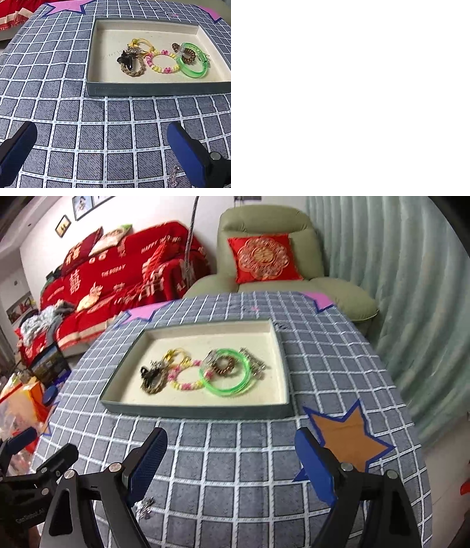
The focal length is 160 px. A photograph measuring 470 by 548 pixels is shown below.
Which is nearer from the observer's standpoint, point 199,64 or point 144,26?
point 199,64

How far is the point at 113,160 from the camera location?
7.74 inches

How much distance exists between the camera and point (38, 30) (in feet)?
1.262

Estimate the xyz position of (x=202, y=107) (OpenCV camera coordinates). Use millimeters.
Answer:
(155, 27, 247)

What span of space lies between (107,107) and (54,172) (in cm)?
12.6

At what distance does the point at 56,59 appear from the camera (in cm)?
30.8

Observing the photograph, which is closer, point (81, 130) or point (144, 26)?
point (81, 130)

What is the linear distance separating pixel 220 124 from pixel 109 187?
0.679 ft

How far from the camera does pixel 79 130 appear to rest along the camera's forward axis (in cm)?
22.1

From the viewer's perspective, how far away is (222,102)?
0.251m

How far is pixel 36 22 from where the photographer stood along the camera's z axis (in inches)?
16.26

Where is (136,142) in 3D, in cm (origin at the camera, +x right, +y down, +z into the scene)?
(3.0, 6.8, 21.4)

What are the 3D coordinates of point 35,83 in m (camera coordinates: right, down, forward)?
(-0.152, -0.018, 0.268)

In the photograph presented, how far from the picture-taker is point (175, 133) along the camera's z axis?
0.328 ft

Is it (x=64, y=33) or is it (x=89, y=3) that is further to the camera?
(x=89, y=3)

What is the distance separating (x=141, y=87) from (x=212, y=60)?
0.747 feet

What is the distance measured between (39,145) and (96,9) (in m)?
0.450

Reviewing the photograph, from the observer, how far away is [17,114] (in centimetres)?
22.6

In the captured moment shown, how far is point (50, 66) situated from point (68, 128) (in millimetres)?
145

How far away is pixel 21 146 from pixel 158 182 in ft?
0.569

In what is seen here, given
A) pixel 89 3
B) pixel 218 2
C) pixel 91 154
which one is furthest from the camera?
pixel 218 2

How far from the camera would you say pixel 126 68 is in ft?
0.922

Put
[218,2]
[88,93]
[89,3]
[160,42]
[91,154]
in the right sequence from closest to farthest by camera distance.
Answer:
[91,154]
[88,93]
[160,42]
[89,3]
[218,2]
